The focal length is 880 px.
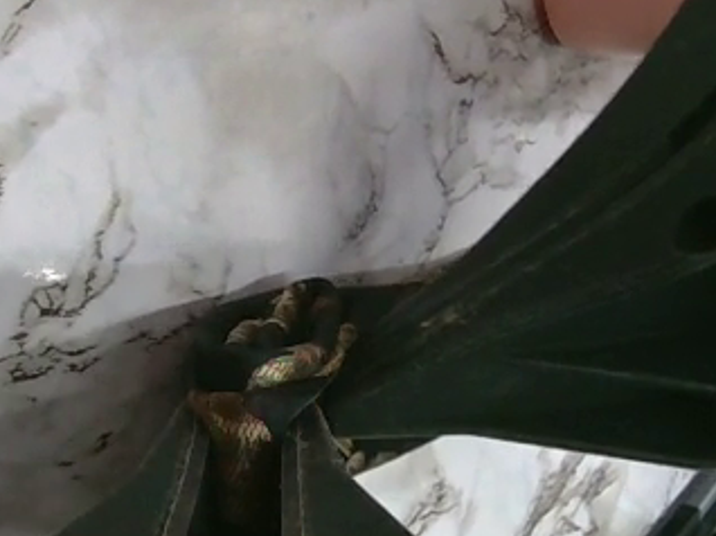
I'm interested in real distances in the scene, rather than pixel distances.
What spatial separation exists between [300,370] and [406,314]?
3.7cm

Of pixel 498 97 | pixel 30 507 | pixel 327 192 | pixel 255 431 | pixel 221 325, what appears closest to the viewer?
pixel 255 431

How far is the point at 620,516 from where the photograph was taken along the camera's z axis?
16.65 inches

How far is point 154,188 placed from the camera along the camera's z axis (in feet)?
0.51

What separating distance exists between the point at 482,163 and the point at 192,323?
11.8 centimetres

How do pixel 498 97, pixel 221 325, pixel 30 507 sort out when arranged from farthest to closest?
1. pixel 498 97
2. pixel 221 325
3. pixel 30 507

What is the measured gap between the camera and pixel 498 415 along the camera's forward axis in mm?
175

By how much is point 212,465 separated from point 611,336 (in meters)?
0.08

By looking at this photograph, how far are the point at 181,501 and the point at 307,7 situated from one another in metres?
0.12

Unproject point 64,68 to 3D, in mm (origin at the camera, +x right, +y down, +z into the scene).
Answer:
(-46, -31, 137)

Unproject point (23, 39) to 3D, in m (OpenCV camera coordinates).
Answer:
(-0.051, -0.035, 0.131)

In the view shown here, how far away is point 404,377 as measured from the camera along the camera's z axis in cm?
16.3

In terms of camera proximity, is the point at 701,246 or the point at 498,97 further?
the point at 498,97

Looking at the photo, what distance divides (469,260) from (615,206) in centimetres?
2.8

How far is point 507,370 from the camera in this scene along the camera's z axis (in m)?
0.16

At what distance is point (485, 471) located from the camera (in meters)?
0.29

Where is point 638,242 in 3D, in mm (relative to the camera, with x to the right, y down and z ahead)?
(44, -4, 142)

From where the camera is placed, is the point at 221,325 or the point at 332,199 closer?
the point at 221,325

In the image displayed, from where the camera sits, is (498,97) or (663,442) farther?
(498,97)

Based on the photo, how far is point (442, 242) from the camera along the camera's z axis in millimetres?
245

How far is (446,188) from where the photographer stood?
0.795 ft

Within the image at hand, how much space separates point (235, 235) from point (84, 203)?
0.04 meters

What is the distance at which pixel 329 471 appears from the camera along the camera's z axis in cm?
10.7
